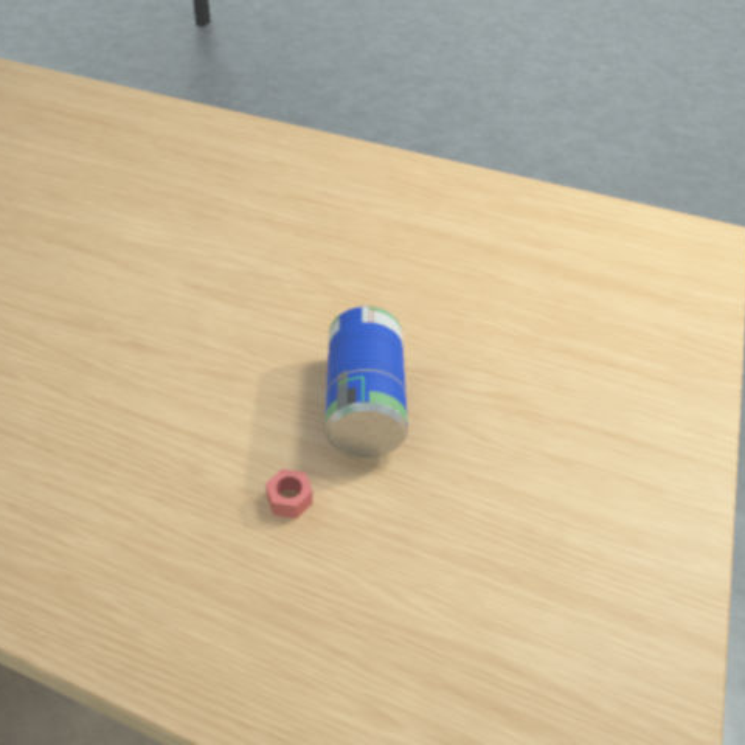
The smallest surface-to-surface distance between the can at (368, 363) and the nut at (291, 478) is 3cm.
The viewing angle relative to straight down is 45 deg.
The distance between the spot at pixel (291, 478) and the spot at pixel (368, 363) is 11cm.
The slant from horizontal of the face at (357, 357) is 15 deg.
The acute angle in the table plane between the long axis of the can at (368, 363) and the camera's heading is 4 deg.
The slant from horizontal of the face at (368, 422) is 90 deg.
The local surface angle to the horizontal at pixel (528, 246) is 0 deg.
